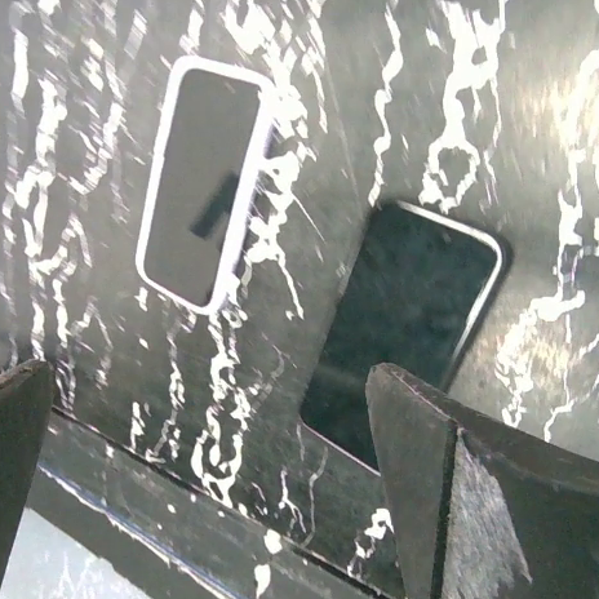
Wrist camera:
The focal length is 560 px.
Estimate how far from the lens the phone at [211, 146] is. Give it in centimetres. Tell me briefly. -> Looking through the camera, the phone at [211, 146] is about 34.8 centimetres away.
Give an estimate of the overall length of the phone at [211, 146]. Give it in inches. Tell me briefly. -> Taking its longest dimension, the phone at [211, 146] measures about 6.0 inches.
